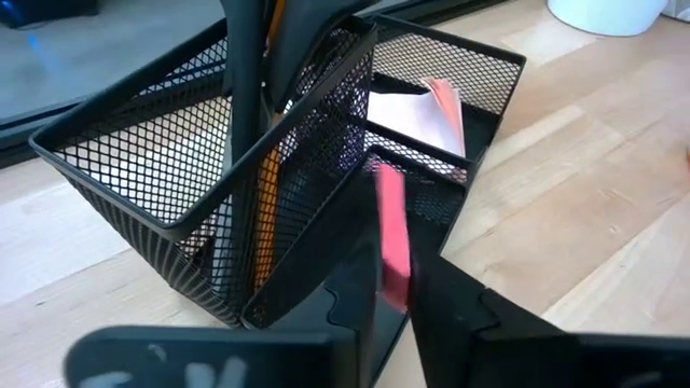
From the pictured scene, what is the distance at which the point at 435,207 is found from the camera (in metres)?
0.182

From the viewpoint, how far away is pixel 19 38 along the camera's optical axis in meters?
1.867

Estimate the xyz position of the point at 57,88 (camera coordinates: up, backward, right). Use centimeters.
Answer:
(51.1, -162.7, -136.8)

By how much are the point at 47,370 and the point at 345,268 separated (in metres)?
0.154

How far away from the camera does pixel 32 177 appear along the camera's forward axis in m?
0.211

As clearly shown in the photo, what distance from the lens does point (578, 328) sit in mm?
165

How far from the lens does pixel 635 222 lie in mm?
203

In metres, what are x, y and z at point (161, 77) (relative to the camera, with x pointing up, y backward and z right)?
(0.040, -0.115, -0.062)

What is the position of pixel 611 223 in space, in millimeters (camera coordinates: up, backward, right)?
(-15, -202, 154)

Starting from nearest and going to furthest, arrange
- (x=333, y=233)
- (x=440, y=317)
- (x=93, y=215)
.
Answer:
1. (x=440, y=317)
2. (x=333, y=233)
3. (x=93, y=215)

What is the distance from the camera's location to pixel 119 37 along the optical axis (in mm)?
1911

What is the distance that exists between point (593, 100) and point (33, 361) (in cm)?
38.2

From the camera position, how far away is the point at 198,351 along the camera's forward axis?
0.116 ft

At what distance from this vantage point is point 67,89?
1623 mm

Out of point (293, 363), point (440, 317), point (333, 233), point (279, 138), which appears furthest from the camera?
point (333, 233)

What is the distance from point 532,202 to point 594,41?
230 millimetres

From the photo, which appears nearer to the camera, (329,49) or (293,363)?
(293,363)

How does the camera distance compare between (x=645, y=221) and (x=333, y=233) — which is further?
(x=645, y=221)

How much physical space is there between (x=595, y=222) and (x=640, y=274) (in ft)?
0.112

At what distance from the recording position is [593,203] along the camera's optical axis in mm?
211

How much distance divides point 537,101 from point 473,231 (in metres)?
0.142

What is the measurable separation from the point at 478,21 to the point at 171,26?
2158 mm

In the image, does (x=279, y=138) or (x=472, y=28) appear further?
(x=472, y=28)
